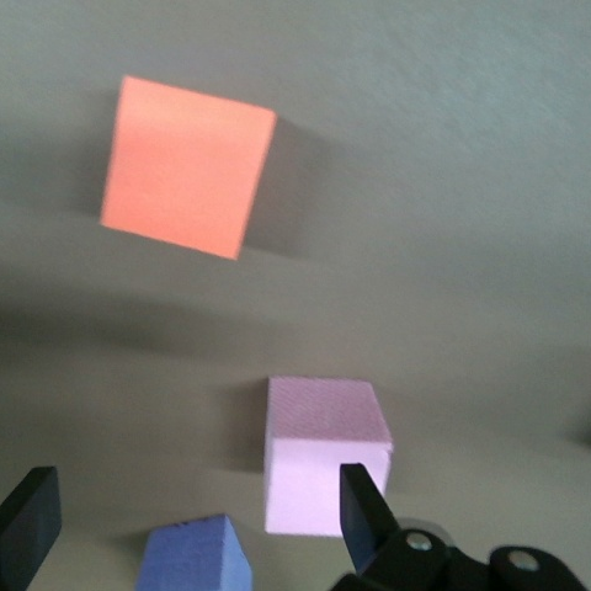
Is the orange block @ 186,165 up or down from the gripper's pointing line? To aim directly at the orange block @ 186,165, the end effector must shift, in its own frame, up.
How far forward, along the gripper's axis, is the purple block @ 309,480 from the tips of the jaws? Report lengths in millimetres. The gripper's remaining advance to be level with the purple block @ 309,480 is 73 millimeters.
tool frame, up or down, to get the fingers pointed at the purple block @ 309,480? In the gripper frame, pointing straight at the purple block @ 309,480 requires the gripper to move down.
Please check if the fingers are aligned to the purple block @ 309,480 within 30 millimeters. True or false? false
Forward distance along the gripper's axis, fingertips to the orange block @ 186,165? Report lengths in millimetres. The gripper's remaining advance to be level with the orange block @ 186,165 is 40 millimeters.
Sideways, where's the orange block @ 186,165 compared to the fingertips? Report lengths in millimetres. For the fingers to line up with the orange block @ 186,165, the hand should shift 7 millimeters to the left.
